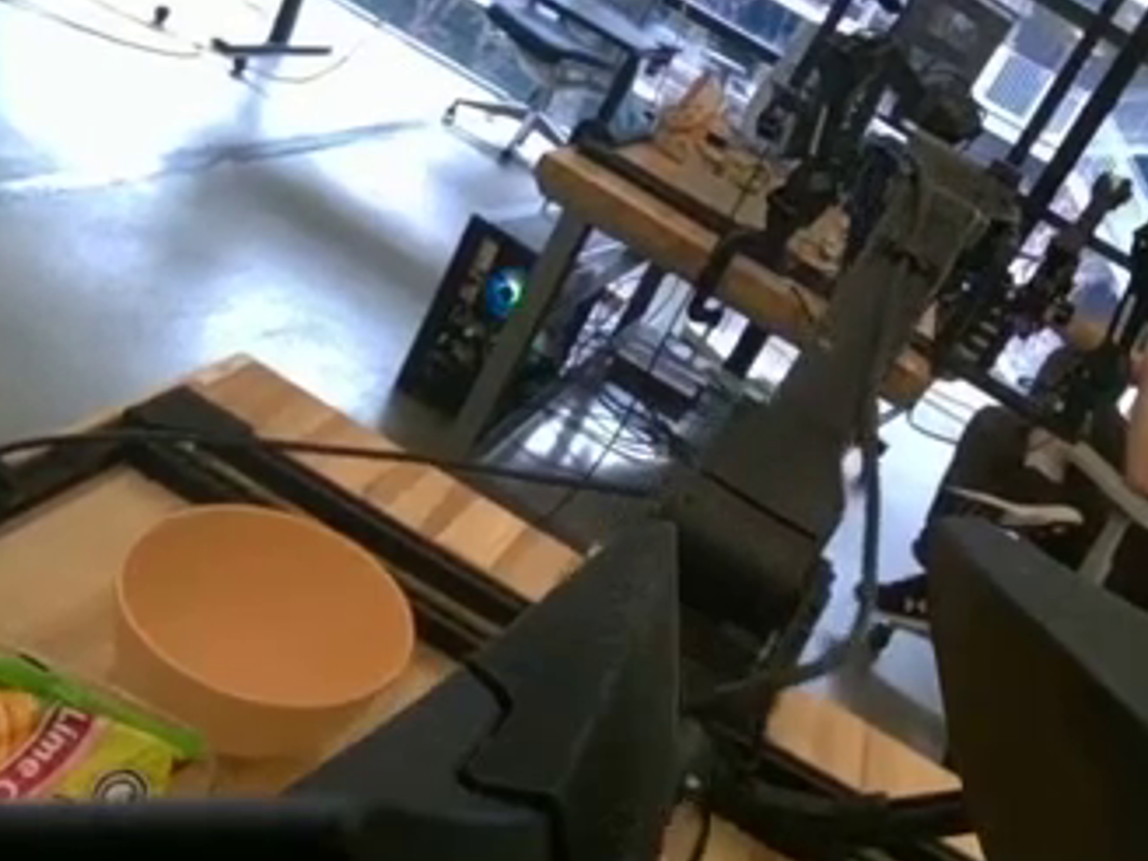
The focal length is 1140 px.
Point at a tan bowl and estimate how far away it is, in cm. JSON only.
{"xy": [264, 610], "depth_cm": 61.7}
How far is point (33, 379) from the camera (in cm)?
211.5
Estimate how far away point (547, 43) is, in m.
4.450
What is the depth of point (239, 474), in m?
0.756
